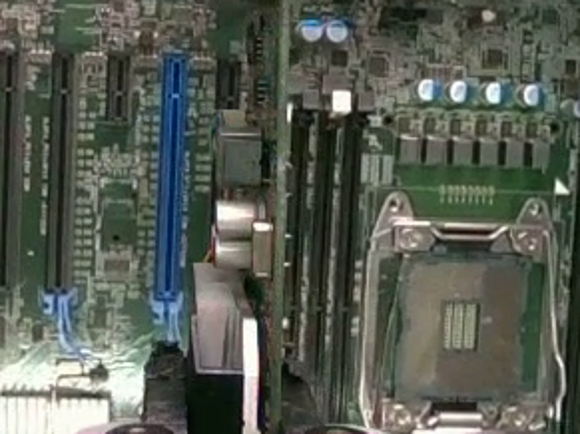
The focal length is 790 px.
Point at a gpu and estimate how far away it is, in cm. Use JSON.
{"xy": [222, 333], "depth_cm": 13.7}
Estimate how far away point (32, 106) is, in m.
0.30
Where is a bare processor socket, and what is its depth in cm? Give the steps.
Position in the image: (461, 317)
Edge pixels: (457, 426), (467, 219)
Span in pixels = √((467 - 457)² + (426 - 219)²) = 207 px
Physical span ≈ 8.1 cm
Depth = focal length × physical span / span in pixels = 790 × 8.1 / 207 = 30.9 cm
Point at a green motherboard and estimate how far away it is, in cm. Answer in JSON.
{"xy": [110, 46], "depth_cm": 29.7}
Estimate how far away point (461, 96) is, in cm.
29.5
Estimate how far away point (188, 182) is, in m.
0.30
